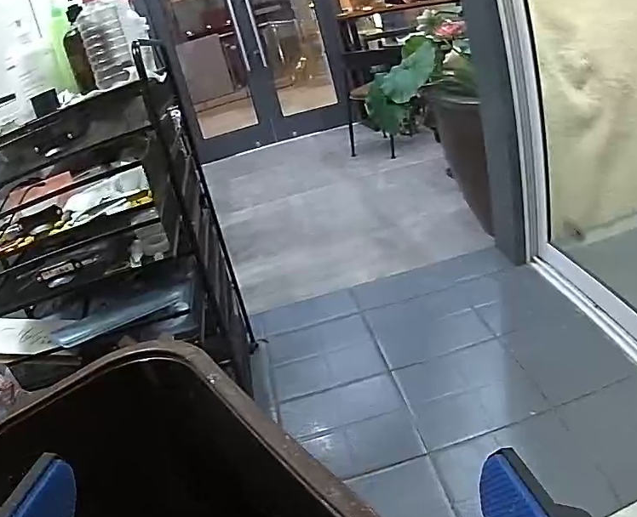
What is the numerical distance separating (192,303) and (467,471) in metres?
0.625

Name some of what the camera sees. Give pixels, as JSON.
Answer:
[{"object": "black wire rack", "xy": [89, 217]}]

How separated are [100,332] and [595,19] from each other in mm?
1474

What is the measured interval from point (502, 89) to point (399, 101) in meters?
0.617

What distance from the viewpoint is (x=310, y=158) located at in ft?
11.962

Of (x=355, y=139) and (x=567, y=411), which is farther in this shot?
(x=355, y=139)

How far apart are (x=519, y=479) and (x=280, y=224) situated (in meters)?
2.545

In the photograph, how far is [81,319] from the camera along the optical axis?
2.542 feet

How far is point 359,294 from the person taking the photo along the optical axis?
5.546 ft

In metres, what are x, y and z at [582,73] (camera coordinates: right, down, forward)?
(0.757, -0.543, 1.300)

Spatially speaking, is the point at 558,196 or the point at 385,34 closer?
the point at 558,196

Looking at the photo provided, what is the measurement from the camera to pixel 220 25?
154.56 inches

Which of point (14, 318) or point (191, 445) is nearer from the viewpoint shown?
point (191, 445)

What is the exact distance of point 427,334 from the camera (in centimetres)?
140.2

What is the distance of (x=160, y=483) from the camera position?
39.2cm

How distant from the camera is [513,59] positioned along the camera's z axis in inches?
49.89

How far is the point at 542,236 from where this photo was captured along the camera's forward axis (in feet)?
4.851

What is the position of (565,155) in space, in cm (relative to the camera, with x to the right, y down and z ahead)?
(71.3, -31.1, 138.2)
